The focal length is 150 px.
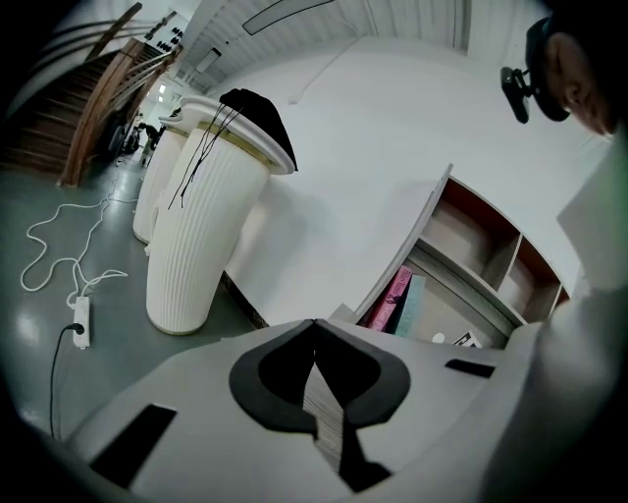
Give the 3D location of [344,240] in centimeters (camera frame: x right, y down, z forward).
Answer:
(12.9, -3.4, 57.3)

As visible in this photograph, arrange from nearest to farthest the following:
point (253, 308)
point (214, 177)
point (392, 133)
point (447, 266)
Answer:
point (214, 177) → point (447, 266) → point (392, 133) → point (253, 308)

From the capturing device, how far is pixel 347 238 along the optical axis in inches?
22.40

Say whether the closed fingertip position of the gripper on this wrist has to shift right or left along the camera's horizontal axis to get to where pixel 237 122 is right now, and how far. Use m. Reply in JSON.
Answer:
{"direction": "left", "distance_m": 0.155}

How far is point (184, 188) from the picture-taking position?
10.89 inches

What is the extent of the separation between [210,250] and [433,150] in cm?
89.3

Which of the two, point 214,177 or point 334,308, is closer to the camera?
point 214,177

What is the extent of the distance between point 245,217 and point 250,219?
1.245 ft

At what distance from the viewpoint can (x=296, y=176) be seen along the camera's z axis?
69.9cm

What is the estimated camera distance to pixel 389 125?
517 millimetres

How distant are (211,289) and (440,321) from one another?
0.838m

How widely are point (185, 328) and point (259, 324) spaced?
357mm

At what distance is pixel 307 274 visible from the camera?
627 mm

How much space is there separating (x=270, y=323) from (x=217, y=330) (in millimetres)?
257

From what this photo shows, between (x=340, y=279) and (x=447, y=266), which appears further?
(x=340, y=279)

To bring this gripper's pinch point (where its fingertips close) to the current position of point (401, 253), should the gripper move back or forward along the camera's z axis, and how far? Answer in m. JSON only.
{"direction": "forward", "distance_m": 0.276}

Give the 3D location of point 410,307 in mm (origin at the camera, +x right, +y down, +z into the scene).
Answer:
(245, 145, 315)

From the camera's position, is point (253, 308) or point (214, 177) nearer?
point (214, 177)

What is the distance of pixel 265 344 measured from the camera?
0.070 m

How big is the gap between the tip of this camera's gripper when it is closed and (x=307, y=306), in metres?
0.540

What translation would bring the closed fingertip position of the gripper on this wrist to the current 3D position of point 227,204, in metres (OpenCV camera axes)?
(-0.234, -0.171, 0.244)

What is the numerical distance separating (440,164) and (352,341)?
708 mm

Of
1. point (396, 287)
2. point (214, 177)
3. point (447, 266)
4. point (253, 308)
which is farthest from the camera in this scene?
point (253, 308)

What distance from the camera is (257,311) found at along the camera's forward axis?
725 millimetres

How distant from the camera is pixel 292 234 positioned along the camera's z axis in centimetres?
67.6

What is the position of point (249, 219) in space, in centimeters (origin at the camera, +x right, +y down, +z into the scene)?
(-36.1, -17.0, 81.0)

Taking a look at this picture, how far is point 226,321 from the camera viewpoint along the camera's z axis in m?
0.634
